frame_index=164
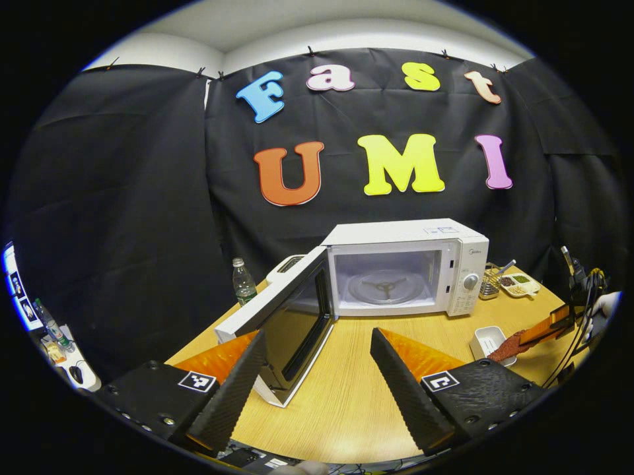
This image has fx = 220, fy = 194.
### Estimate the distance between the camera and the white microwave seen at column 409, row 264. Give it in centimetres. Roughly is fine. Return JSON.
{"result_cm": 66}

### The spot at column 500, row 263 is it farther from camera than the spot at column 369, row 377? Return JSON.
{"result": true}

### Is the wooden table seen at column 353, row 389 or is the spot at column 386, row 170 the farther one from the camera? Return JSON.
{"result": "spot at column 386, row 170"}

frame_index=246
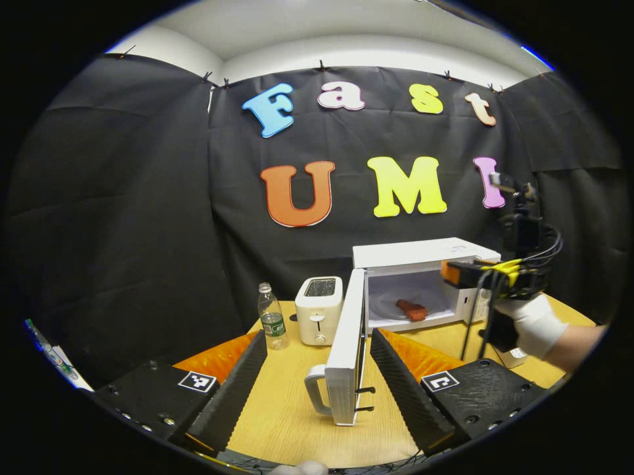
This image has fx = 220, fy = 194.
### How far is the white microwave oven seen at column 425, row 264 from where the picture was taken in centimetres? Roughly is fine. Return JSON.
{"result_cm": 44}

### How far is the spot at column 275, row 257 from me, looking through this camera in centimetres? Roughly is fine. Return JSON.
{"result_cm": 84}

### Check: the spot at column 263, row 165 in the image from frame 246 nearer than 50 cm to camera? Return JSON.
{"result": false}

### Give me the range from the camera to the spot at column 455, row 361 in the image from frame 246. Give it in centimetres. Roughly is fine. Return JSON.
{"result_cm": 8}

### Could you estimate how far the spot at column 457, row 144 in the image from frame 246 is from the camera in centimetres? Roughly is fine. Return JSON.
{"result_cm": 77}

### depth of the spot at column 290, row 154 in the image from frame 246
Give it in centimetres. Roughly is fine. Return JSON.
{"result_cm": 81}

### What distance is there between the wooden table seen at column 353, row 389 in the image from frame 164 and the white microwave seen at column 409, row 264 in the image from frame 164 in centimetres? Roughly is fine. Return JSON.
{"result_cm": 50}

